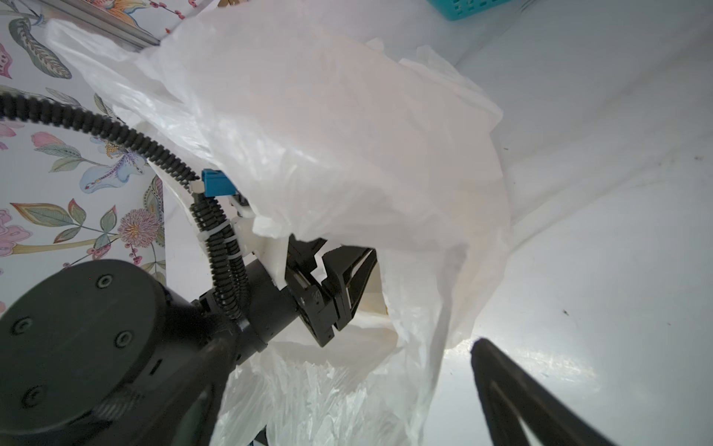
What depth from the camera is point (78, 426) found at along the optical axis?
0.102 metres

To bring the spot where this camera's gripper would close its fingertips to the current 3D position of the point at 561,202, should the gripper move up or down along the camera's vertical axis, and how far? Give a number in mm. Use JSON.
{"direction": "up", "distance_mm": 58}

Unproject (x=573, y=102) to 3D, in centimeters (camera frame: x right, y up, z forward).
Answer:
(20.4, 9.2, 22.4)

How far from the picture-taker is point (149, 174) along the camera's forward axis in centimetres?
65.5

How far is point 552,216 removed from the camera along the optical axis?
0.231m

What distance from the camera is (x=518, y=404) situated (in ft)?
0.233

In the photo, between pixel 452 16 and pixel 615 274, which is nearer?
pixel 615 274

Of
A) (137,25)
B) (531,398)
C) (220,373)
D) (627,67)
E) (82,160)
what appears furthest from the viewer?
(137,25)

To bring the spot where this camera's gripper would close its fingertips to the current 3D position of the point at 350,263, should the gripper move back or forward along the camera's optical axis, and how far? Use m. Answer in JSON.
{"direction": "forward", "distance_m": 0.089}

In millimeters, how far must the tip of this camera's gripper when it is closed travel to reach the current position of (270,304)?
101

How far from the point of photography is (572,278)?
0.736 ft

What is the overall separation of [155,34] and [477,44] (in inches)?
30.82

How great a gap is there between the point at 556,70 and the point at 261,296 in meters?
0.316

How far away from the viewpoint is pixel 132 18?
0.592 m

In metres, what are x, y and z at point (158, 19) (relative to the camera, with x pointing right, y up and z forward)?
(-0.455, 0.433, 0.601)

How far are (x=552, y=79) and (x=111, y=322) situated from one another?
354 mm

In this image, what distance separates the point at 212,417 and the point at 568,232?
0.944 ft

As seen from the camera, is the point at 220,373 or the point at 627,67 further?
the point at 627,67

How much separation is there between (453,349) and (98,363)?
29.0 centimetres

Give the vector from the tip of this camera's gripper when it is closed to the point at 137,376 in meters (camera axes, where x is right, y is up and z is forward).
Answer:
(-0.085, -0.013, 0.007)

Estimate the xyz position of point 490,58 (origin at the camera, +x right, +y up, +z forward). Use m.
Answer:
(0.148, 0.147, 0.258)

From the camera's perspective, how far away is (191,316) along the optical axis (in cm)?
13.8

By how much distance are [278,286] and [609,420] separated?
0.297 m

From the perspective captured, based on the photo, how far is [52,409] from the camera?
0.089m

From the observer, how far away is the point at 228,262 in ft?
0.486

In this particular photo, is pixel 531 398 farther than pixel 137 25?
No

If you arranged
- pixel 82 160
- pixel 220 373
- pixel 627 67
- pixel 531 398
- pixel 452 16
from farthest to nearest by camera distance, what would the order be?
pixel 82 160
pixel 452 16
pixel 627 67
pixel 220 373
pixel 531 398
